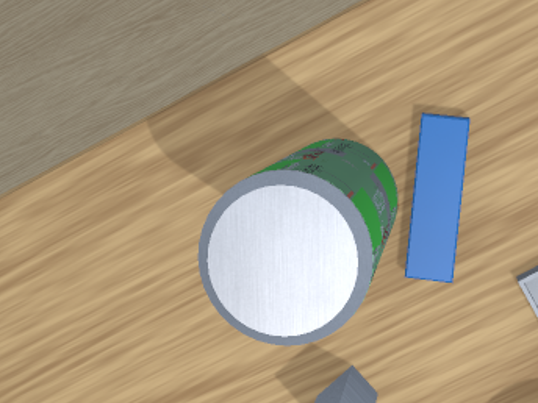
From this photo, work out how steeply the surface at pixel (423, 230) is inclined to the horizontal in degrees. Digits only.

0

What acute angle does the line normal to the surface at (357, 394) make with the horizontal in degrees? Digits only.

0

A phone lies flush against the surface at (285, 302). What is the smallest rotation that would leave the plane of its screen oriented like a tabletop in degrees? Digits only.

0

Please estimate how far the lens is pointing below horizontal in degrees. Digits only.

76

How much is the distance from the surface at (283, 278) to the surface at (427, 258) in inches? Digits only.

5.0

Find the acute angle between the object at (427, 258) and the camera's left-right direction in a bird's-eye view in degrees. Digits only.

85

